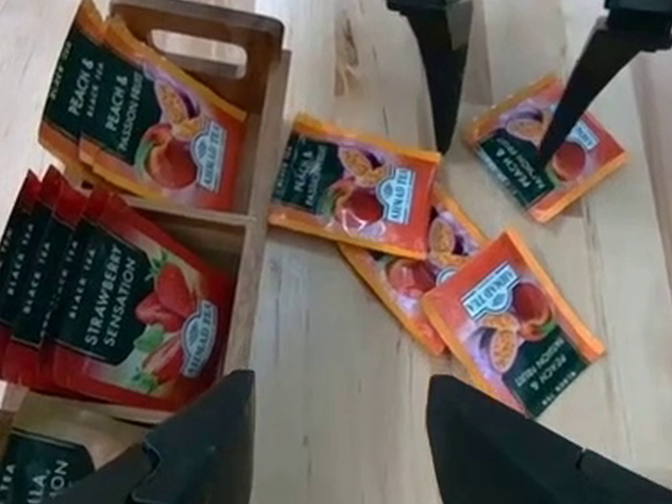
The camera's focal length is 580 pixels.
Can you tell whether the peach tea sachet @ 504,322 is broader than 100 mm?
no

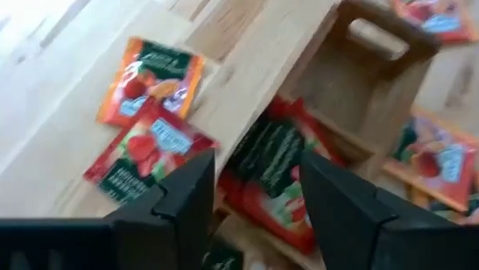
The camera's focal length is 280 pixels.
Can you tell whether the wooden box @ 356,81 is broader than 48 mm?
yes

